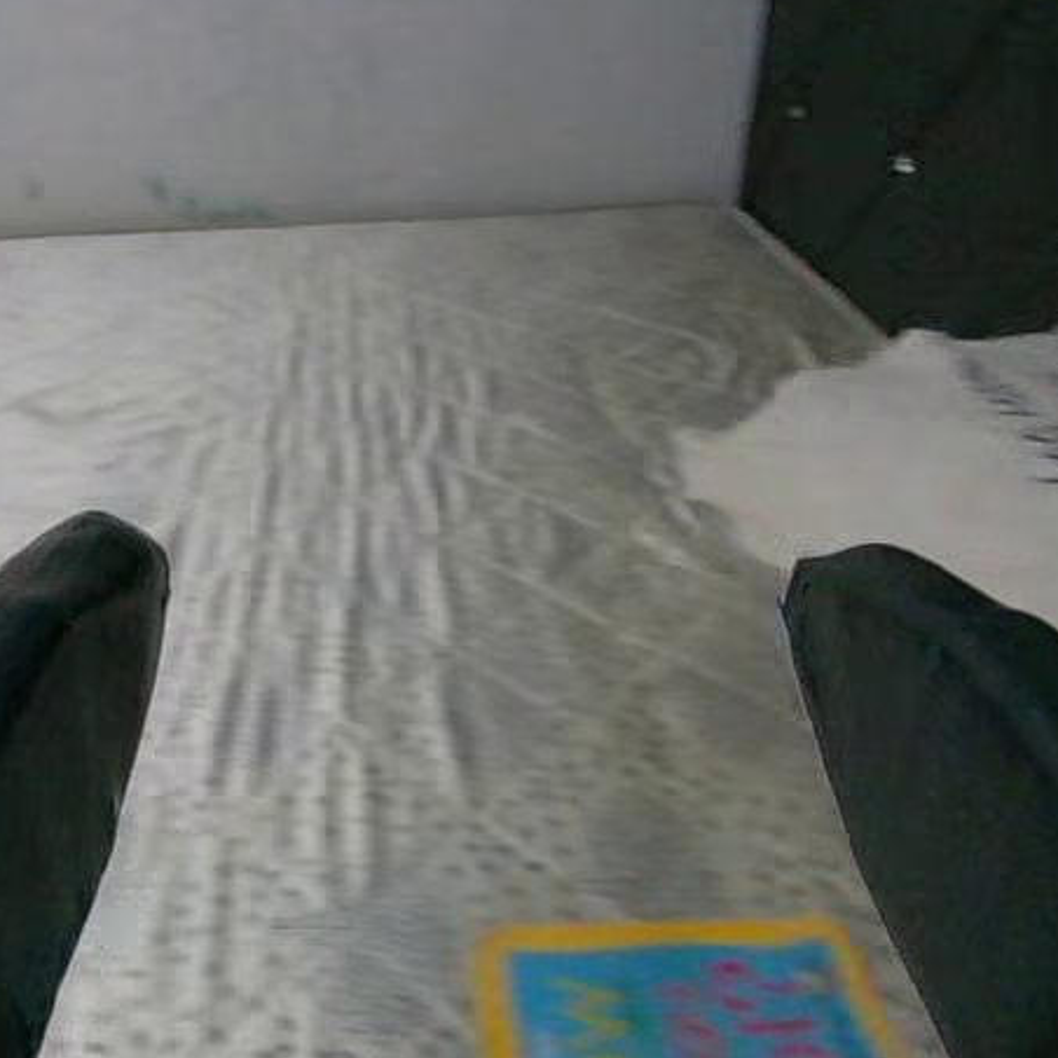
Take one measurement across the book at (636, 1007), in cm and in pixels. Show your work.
True span ≈ 19.2 cm
Edge pixels: (478, 1007), (883, 1007)
Span in pixels = 883 − 478 = 405 px
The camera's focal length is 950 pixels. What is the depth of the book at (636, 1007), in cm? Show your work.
Distance = focal length × true span ÷ span in pixels = 950 × 19.2 ÷ 405 = 45.0 cm
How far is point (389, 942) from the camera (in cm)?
48.3
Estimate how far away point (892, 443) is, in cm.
60.0
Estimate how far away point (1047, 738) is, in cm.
6.6
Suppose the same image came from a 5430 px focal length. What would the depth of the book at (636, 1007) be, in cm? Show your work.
Distance = focal length × true span ÷ span in pixels = 5430 × 19.2 ÷ 405 = 257.4 cm
